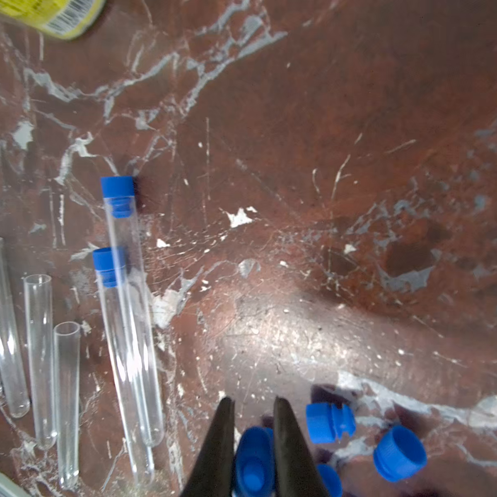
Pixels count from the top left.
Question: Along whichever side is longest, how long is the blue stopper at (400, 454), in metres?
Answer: Roughly 0.023 m at its longest.

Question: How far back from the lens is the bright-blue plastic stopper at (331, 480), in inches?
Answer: That's 5.5 in.

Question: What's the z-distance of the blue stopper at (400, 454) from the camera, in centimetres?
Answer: Approximately 11.5 cm.

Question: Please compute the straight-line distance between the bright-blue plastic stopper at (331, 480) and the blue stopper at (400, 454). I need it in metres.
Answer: About 0.043 m, straight-line.

